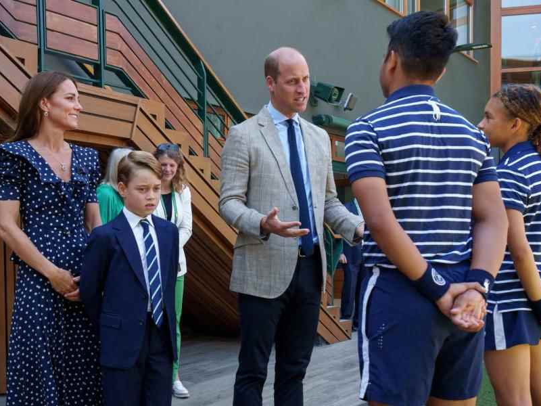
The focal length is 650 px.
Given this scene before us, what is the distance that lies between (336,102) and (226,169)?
274 inches

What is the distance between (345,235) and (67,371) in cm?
139

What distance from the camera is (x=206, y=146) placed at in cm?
579

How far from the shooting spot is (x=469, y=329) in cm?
183

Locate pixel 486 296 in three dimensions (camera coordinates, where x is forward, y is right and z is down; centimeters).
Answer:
(189, 64, 27)

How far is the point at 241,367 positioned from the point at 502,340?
119cm

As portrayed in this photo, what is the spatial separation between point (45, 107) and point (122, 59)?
2545mm

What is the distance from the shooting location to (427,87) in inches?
77.5

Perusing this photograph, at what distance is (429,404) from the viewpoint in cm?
200

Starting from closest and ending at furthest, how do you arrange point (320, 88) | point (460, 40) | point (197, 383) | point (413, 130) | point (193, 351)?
point (413, 130) < point (197, 383) < point (193, 351) < point (320, 88) < point (460, 40)

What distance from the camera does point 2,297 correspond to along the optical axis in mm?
4775

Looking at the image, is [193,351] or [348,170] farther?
[193,351]

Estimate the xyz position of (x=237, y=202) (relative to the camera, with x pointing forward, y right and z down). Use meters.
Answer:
(2.95, -0.15, 0.00)

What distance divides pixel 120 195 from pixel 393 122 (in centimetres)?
259

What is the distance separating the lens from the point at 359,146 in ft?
6.17

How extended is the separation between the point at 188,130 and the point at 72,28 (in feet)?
4.55

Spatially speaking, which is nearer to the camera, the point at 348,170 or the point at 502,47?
the point at 348,170

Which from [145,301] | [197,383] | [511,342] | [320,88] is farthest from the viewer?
[320,88]

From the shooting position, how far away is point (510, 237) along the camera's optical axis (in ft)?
7.84

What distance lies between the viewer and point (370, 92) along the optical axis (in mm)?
11232

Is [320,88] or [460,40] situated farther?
[460,40]

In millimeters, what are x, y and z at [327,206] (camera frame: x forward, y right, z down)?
(3291, 291, 16)

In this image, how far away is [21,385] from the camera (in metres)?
2.68
